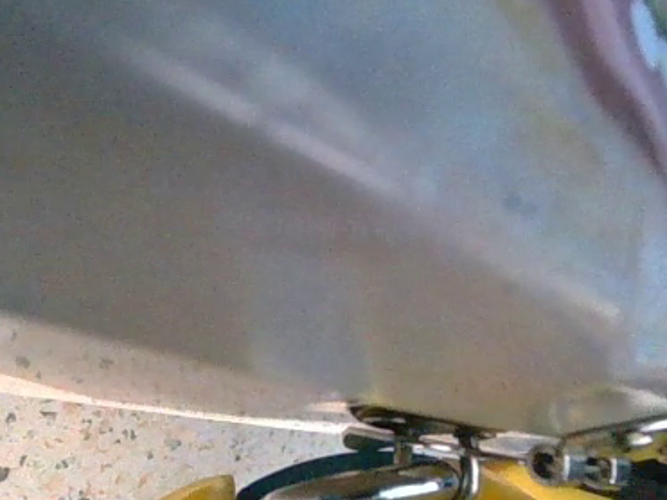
Which is nearer to us in this shot, pixel (223, 430) or pixel (121, 495)?
Pixel (121, 495)
Who's farther from the camera here, pixel (90, 454) or pixel (576, 90)?
Pixel (90, 454)
What's the as-the-crow-flies distance from pixel (637, 132) to pixel (90, 454)?
150 millimeters
Please report the distance between the lens and pixel (209, 441).
201 millimeters
Which is the more faraway one, pixel (484, 481) or pixel (637, 132)?
Pixel (484, 481)
Distance from pixel (576, 90) to pixel (223, 430)?
173 millimeters
